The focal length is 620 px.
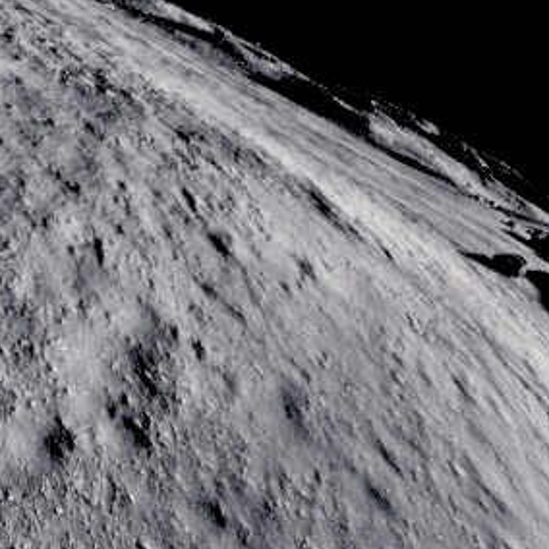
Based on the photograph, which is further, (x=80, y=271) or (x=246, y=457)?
(x=80, y=271)

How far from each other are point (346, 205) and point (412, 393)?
626 inches

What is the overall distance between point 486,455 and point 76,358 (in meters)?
9.03

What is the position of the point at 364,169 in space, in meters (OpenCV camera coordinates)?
(9.69, -11.57, 65.18)

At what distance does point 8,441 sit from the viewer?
24.0 feet

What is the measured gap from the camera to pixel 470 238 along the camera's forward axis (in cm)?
4863

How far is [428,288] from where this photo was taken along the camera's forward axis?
23.6 meters

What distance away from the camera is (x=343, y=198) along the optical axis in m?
30.6

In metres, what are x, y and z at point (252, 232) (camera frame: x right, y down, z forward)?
(-0.57, -1.21, 16.54)

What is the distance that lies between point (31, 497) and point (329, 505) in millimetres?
4174

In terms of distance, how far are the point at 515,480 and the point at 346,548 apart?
6138mm

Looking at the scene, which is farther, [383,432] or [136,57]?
[136,57]

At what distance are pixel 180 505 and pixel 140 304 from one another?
351 centimetres

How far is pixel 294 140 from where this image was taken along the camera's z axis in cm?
5335

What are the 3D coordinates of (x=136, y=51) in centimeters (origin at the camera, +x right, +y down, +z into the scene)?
(-1298, -2103, 5541)

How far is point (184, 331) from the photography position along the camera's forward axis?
420 inches

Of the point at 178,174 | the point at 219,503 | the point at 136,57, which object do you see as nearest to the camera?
the point at 219,503

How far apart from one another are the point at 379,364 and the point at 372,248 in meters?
10.1

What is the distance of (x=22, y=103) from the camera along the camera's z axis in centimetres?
1517

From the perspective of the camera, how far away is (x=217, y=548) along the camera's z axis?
7.85 m

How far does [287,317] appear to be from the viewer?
13.4 m

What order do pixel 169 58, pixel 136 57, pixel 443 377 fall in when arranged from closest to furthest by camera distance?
pixel 443 377
pixel 136 57
pixel 169 58

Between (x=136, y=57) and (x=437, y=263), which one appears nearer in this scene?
(x=437, y=263)
